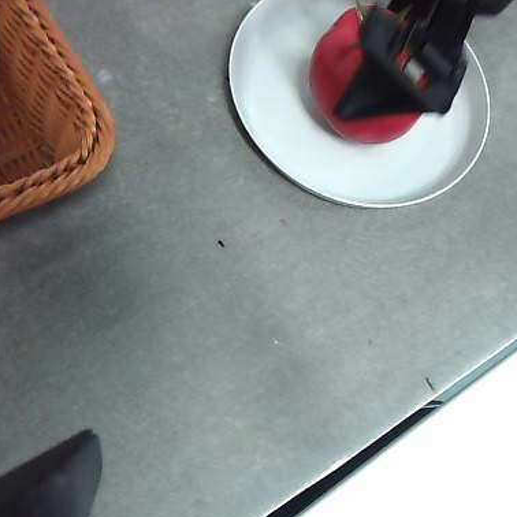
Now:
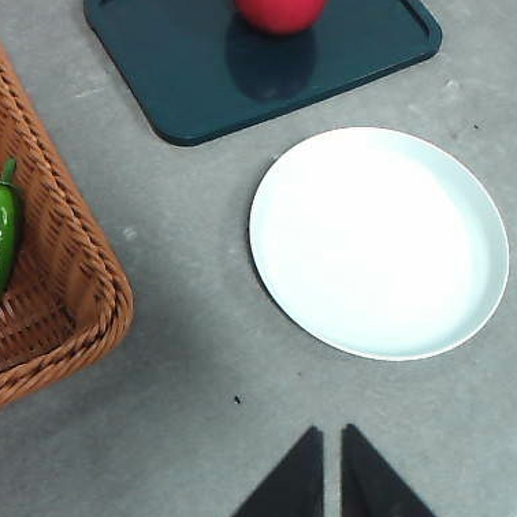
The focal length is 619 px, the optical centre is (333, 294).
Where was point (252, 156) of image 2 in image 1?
[229, 3]
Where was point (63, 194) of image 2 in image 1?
[36, 19]
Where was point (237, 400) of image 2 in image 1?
[220, 243]
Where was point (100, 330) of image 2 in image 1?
[82, 155]
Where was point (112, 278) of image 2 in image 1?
[92, 104]
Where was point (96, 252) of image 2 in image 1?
[73, 77]
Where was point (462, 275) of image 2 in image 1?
[443, 131]
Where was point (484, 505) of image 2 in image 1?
[458, 344]
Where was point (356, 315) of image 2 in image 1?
[337, 166]
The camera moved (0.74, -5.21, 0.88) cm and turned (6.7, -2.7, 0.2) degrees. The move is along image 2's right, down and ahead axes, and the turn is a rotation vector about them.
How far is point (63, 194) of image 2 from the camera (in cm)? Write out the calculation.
In image 1: (36, 19)
Lens distortion: small
Without the rotation = (36, 19) rotated by (-6.7, 2.7, -0.2) degrees = (82, 107)
Parallax in y = 107 - 194 = -87 px
Pixels from centre = 107 - 294 = -187 px
Depth = (focal length * move down - pixels from centre * move ahead) / parallax = (619 * (-5.21) - (-187) * 0.88) / (-87) = (-3224.99 - (-164.56)) / (-87) = -3060.43 / (-87) = 35.2 cm
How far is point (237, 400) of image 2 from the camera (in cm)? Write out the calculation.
In image 1: (220, 243)
Lens distortion: small
Without the rotation = (220, 243) rotated by (-6.7, 2.7, -0.2) degrees = (250, 316)
Parallax in y = 316 - 400 = -84 px
Pixels from centre = 316 - 294 = 22 px
Depth = (focal length * move down - pixels from centre * move ahead) / parallax = (619 * (-5.21) - 22 * 0.88) / (-84) = (-3224.99 - 19.36) / (-84) = -3244.35 / (-84) = 38.6 cm
